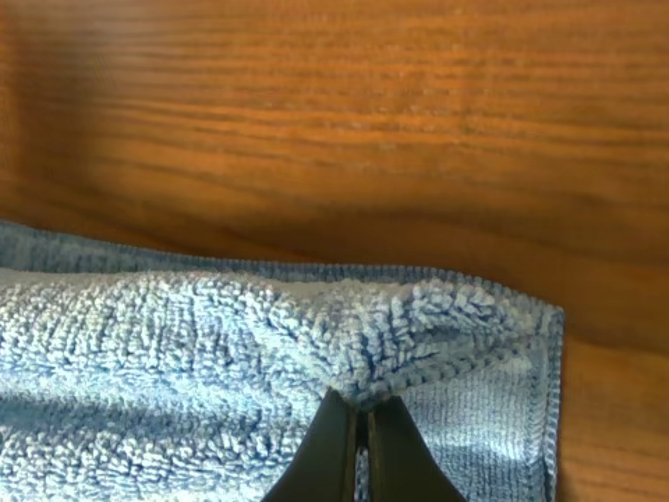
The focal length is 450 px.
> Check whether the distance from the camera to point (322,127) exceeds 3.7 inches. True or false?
True.
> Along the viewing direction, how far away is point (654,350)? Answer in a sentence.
It's about 4.9 inches away.
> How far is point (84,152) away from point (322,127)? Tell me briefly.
Straight line: 4.8 inches.
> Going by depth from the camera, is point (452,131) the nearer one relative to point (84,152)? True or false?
True.
